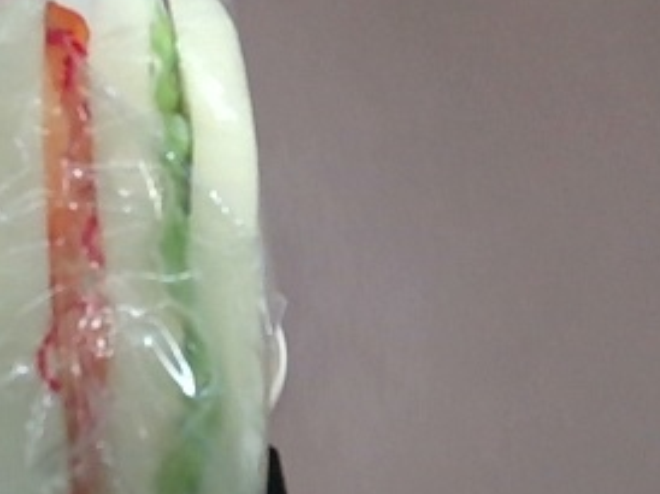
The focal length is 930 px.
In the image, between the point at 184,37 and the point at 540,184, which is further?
the point at 540,184

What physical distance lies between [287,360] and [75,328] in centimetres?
30.9

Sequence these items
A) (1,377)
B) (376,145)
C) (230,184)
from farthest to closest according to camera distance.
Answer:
(376,145), (230,184), (1,377)

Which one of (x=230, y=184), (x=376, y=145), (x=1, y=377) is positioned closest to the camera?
(x=1, y=377)

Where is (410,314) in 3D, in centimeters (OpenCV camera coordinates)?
(3.7, 3.1, 45.4)

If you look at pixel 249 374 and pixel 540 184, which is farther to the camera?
pixel 540 184

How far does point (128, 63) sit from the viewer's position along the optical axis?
0.17m

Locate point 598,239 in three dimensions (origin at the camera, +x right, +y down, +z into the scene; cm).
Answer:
(12.8, -0.5, 47.3)

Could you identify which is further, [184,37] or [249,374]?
[184,37]

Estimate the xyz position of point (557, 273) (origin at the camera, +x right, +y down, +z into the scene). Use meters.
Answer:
(0.108, 0.012, 0.469)

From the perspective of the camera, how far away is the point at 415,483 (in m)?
0.46

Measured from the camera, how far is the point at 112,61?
167 mm

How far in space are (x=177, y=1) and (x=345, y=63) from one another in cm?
26.4

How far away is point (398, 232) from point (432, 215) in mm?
18

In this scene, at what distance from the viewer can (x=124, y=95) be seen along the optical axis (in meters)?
0.16

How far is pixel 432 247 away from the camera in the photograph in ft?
1.49

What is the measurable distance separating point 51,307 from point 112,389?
0.02 m

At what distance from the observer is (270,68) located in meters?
0.43

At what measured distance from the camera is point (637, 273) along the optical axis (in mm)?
479

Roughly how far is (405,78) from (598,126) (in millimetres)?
98

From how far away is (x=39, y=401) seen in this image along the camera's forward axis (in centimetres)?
13.0

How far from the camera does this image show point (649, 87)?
472 mm

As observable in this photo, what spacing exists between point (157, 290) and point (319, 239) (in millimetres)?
297
